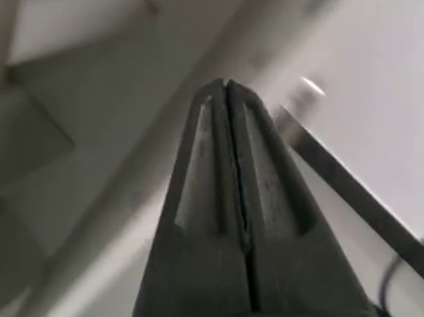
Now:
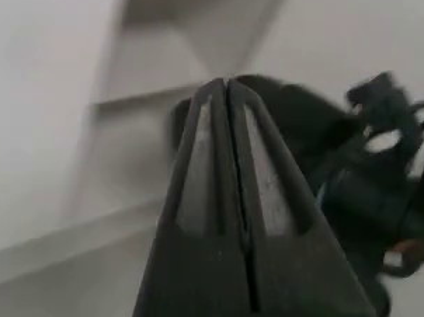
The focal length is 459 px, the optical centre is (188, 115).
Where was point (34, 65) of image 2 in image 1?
out of view
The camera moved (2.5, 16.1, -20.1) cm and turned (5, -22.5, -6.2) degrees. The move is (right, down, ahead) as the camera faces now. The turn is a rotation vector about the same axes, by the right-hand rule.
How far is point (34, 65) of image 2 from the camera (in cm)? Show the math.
In image 1: out of view, so can't triangulate
Estimated depth ~ 41.2 cm
